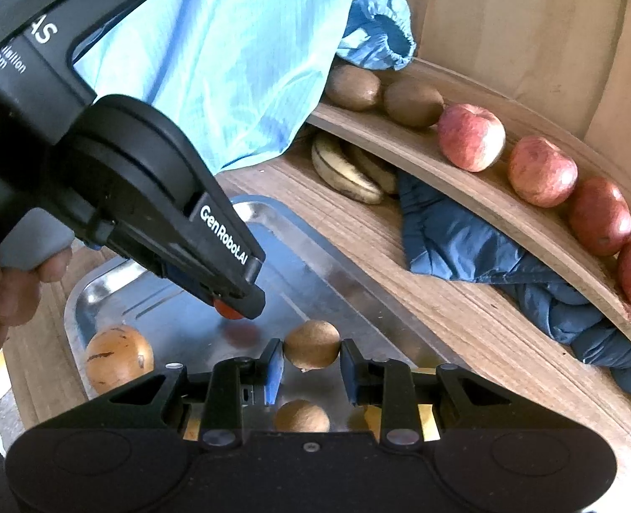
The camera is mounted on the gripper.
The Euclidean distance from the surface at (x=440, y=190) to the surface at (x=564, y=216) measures 10.8 cm.
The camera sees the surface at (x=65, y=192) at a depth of 7.8 cm.
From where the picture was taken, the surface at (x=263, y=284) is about 20.0 cm away.
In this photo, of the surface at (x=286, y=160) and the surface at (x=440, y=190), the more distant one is the surface at (x=286, y=160).
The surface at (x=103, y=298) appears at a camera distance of 17.5 cm.
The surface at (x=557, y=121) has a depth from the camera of 19.1 cm.
